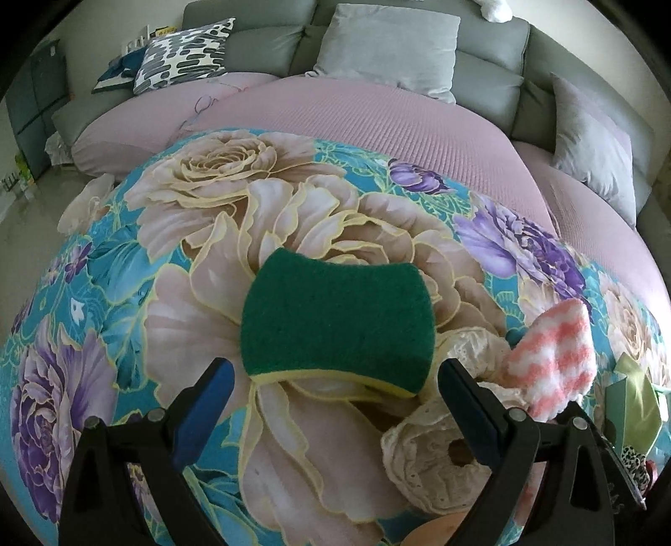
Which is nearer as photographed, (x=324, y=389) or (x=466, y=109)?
(x=324, y=389)

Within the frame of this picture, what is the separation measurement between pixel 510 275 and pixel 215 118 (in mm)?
518

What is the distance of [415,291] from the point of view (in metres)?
0.138

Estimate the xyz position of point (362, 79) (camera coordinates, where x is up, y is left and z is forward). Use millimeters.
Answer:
(540, -74, 500)

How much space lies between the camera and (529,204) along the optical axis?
0.301 metres

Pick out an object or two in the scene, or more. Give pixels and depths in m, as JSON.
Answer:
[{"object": "green-and-yellow scouring sponge", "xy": [336, 319], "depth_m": 0.126}]

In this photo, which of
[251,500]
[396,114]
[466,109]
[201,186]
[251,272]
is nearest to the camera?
[251,500]

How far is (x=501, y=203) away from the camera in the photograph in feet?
0.902

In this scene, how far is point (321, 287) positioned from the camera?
0.135 metres

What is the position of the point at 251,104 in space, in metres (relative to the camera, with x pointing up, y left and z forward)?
(0.360, 0.162, 0.390)

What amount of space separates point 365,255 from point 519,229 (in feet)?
0.675

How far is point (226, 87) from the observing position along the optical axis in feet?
1.730

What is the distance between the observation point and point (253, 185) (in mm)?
223

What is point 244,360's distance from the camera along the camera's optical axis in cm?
11.3

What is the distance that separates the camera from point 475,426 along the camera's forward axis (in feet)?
0.238

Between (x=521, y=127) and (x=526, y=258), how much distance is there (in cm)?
73.1

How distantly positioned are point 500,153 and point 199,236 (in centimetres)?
52.2

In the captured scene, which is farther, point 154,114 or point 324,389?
point 154,114
